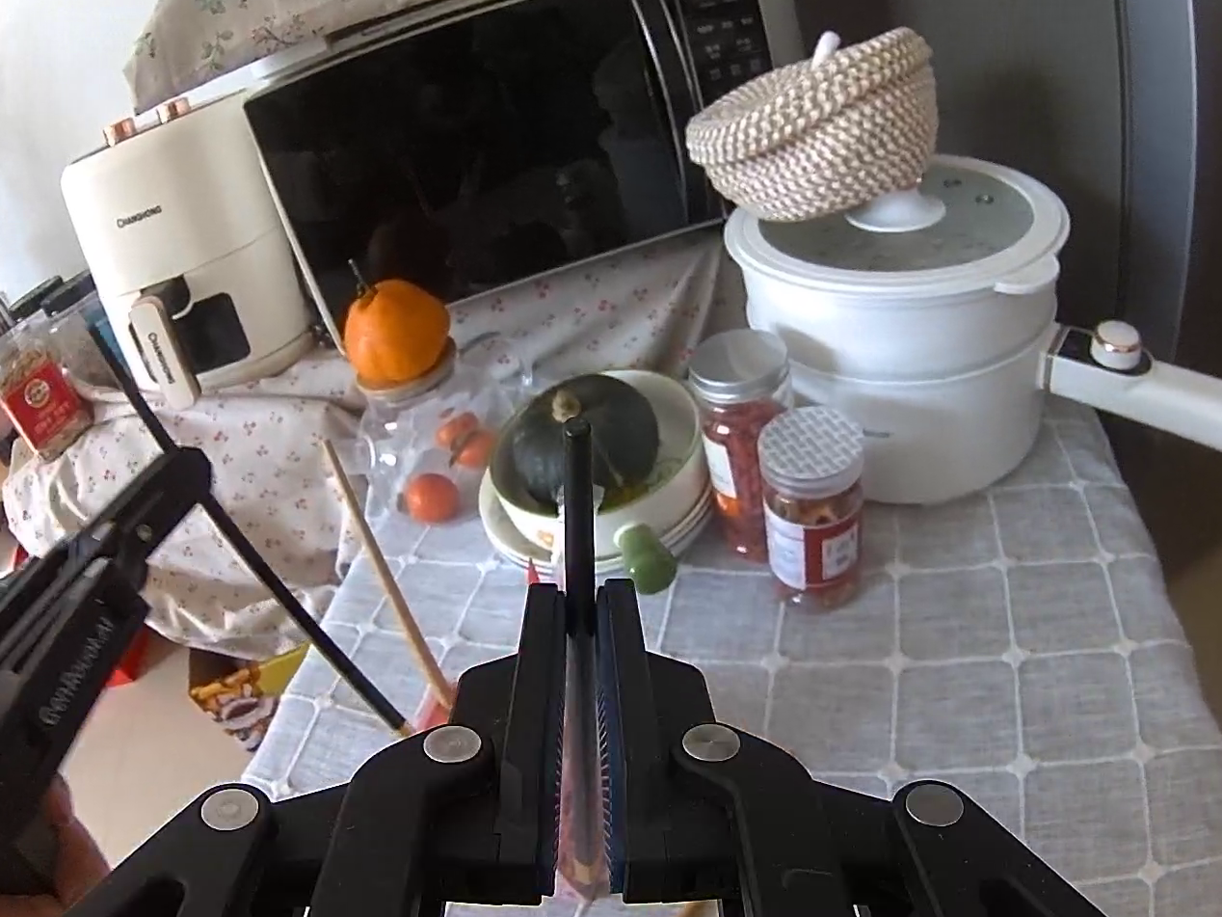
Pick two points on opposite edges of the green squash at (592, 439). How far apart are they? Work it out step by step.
True span: about 10.2 cm
Edges: (514, 475), (654, 412)
Apparent span = sqrt((654 - 514)^2 + (475 - 412)^2) = 154 px
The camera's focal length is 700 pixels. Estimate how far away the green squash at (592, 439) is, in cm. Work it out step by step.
Depth = focal length * true span / apparent span = 700 * 10.2 / 154 = 46.4 cm
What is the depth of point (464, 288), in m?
0.633
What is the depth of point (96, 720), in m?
0.839
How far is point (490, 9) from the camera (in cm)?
49.9
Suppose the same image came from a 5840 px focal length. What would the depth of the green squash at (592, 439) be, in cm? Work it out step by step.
Depth = focal length * true span / apparent span = 5840 * 10.2 / 154 = 386.8 cm
